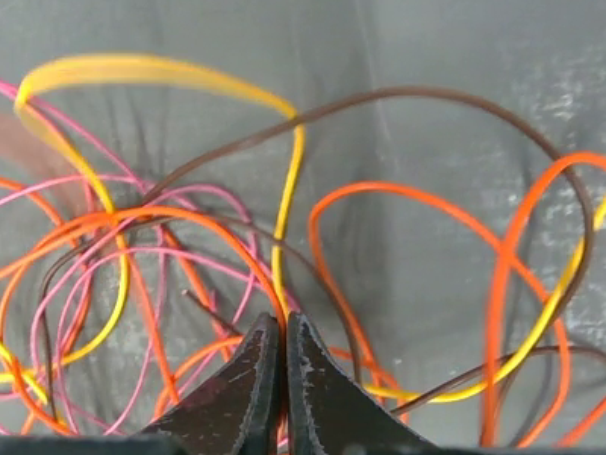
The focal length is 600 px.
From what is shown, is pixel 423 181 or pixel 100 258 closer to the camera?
pixel 423 181

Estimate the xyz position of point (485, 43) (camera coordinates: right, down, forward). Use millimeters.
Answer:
(42, -43, 139)

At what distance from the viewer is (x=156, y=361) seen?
0.174 metres

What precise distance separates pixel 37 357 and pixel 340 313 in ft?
0.316

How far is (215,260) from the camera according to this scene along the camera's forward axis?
0.163 meters

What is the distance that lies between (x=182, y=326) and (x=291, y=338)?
0.057m

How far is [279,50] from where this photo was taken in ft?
0.483

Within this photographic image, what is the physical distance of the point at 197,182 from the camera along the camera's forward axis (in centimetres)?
15.9

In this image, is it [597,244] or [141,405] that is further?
[141,405]

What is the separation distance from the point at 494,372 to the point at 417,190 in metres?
0.052

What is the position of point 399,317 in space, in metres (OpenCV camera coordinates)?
(0.026, 0.024, 0.158)

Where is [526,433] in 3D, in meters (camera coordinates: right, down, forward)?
(0.061, 0.056, 0.159)

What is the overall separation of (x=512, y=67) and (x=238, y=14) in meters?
0.067

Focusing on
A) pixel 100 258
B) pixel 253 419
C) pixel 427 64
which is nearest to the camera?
pixel 253 419

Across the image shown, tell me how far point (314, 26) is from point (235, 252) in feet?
0.202

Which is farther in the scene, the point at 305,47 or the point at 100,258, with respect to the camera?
the point at 100,258

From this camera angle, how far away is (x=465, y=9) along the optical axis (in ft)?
0.452

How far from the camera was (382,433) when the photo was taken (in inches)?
3.11

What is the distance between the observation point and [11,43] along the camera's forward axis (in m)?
0.159

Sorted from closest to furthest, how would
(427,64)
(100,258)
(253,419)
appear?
(253,419)
(427,64)
(100,258)

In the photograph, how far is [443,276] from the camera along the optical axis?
0.153 meters

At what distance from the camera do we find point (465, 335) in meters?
0.156

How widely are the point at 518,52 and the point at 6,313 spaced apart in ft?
0.529
